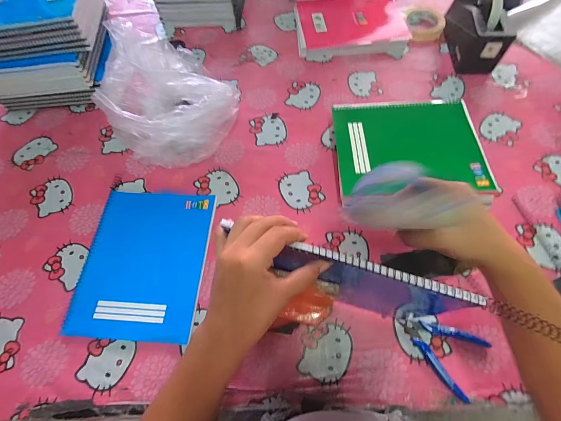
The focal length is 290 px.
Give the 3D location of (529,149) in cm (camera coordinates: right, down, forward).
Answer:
(48.3, -11.8, 56.6)

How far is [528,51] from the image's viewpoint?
2.283ft

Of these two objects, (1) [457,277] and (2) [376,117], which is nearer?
(1) [457,277]

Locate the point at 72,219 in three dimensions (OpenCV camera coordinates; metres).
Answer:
(-0.385, 0.016, 0.539)

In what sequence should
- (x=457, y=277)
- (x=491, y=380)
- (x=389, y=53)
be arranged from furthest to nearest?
(x=389, y=53) > (x=457, y=277) > (x=491, y=380)

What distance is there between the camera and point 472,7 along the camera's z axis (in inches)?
24.97

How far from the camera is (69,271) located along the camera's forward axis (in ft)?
1.63

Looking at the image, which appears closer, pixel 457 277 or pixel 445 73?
pixel 457 277

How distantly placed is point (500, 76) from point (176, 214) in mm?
759

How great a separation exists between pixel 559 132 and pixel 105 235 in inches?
35.01

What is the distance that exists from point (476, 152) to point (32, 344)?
0.78 metres

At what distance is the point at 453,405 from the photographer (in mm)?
389

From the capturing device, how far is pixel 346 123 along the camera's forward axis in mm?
547

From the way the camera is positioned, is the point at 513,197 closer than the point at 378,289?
No

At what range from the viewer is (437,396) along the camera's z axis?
15.48 inches

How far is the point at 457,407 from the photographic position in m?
0.39

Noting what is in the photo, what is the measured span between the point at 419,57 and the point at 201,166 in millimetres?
574

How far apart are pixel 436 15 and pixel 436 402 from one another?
0.85 metres

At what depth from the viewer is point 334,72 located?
686 millimetres

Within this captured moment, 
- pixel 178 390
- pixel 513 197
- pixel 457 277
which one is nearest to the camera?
pixel 178 390

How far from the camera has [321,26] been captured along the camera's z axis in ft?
2.38

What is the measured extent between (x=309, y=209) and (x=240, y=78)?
0.38 meters

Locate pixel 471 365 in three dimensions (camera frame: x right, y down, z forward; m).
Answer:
(0.266, 0.215, 0.409)
